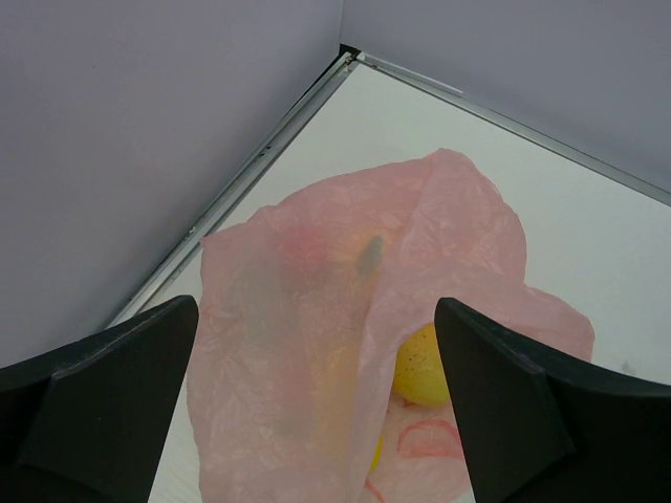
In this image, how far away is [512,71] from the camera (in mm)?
508

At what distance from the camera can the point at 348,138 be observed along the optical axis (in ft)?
1.832

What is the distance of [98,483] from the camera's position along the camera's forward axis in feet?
0.282

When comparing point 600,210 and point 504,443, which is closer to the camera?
point 504,443

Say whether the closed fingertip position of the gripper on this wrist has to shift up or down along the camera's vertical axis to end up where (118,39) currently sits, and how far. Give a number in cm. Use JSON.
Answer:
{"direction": "up", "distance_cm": 19.6}

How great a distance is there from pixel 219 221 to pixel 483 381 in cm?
43.1

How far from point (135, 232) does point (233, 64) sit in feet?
0.718

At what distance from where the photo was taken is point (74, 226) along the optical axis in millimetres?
392

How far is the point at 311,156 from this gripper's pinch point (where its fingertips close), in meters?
0.417

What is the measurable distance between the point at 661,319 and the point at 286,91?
541 millimetres

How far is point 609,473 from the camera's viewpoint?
2.35 inches

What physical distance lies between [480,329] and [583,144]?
54.7 cm

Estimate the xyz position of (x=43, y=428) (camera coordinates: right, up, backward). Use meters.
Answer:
(-0.050, -0.029, -0.070)

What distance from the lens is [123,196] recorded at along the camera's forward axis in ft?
1.394

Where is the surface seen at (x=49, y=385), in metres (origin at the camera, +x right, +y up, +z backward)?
(-0.050, -0.023, -0.071)

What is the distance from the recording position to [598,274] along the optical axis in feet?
1.562

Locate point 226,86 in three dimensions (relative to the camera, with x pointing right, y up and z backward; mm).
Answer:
(-123, 197, -476)

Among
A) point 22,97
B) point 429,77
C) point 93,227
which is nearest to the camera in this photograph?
point 22,97

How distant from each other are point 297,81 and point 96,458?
1.920 ft

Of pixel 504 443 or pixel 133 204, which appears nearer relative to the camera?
pixel 504 443

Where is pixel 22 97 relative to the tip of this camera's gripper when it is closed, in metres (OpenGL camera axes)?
(-0.214, 0.128, -0.137)

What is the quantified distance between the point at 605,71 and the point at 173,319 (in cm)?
53.4

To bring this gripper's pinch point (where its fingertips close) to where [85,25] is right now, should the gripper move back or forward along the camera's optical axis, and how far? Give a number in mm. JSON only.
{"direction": "forward", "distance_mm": 153}

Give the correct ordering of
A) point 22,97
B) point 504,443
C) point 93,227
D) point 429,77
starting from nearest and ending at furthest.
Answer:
1. point 504,443
2. point 22,97
3. point 93,227
4. point 429,77

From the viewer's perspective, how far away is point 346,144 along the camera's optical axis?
553 millimetres

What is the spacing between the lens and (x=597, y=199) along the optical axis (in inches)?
20.74
